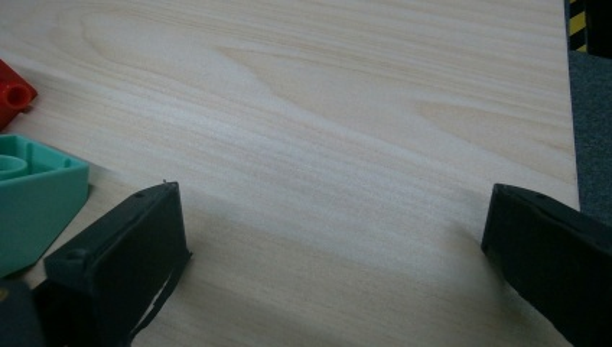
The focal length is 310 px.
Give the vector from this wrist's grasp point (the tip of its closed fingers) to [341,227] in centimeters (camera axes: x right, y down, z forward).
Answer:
(0.3, 0.9, -1.2)

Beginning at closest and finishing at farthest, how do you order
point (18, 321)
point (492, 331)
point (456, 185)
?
point (18, 321) → point (492, 331) → point (456, 185)

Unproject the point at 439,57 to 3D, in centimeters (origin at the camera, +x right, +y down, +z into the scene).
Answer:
(5.8, -5.0, 13.4)

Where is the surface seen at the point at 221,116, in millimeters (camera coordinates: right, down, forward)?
(-32, -22, 120)

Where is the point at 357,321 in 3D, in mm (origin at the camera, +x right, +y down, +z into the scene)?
(15, 41, 88)

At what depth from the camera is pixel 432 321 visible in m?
0.087

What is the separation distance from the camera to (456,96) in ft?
0.409

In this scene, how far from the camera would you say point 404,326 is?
8.7 cm

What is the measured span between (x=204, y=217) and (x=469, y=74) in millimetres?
119

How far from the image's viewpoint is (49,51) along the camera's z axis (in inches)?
5.40

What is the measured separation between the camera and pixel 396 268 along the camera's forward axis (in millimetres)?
94

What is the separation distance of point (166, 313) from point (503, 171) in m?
0.118

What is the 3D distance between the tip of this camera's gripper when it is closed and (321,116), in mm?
31

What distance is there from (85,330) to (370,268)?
7.0 centimetres

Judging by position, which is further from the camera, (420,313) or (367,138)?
(367,138)

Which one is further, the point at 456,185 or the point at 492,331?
the point at 456,185

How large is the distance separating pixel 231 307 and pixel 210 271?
0.041 feet

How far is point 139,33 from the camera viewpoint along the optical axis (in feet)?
0.466

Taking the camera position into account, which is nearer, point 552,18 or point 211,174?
point 211,174

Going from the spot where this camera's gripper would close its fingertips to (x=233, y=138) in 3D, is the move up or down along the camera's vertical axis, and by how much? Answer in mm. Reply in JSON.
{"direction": "up", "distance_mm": 22}

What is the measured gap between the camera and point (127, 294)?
0.062m

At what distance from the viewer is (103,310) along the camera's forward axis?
5.6 cm

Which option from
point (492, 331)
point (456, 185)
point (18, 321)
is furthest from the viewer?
point (456, 185)

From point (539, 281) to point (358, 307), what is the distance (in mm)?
44

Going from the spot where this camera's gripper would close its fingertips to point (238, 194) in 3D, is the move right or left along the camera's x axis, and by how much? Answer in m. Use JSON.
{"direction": "left", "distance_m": 0.031}

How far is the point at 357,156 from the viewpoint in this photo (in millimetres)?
112

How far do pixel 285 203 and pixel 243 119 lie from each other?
1.51 inches
